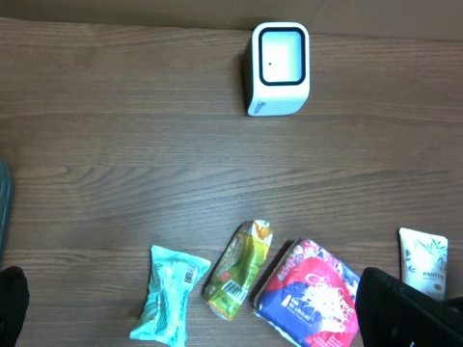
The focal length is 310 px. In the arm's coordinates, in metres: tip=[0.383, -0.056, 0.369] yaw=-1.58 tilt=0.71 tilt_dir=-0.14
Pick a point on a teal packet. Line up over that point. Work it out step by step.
Teal packet: pixel (179, 269)
Going straight down, the gripper lands at: (156, 259)
Error right in the image ~ 0.032 m
Error up in the image ~ -0.013 m
Image right, in the arm's axes = (cos(yaw), sin(yaw)) = (cos(-1.58), sin(-1.58)) = (-0.009, -1.000)
Image up, in the arm's axes = (-sin(yaw), cos(yaw)) = (1.000, -0.009)
Move = error right * image right + error up * image up = 0.032 * (-0.009, -1.000) + (-0.013) * (1.000, -0.009) = (-0.013, -0.032) m
Goal = tip + move = (0.383, -0.056) + (-0.013, -0.032) = (0.370, -0.088) m
Length of the move = sqrt((-0.013)**2 + (-0.032)**2) = 0.035 m
Already lined up (within 0.02 m)? 0.035 >= 0.02, so no
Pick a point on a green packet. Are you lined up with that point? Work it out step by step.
Green packet: pixel (241, 260)
Going straight down, the gripper lands at: (156, 259)
Error right in the image ~ 0.113 m
Error up in the image ~ 0.000 m
Image right, in the arm's axes = (cos(yaw), sin(yaw)) = (cos(-1.58), sin(-1.58)) = (-0.009, -1.000)
Image up, in the arm's axes = (-sin(yaw), cos(yaw)) = (1.000, -0.009)
Move = error right * image right + error up * image up = 0.113 * (-0.009, -1.000) + 0.000 * (1.000, -0.009) = (-0.001, -0.113) m
Goal = tip + move = (0.383, -0.056) + (-0.001, -0.113) = (0.382, -0.169) m
Length of the move = sqrt((-0.001)**2 + (-0.113)**2) = 0.113 m
Lined up (within 0.02 m)? 0.113 >= 0.02, so no
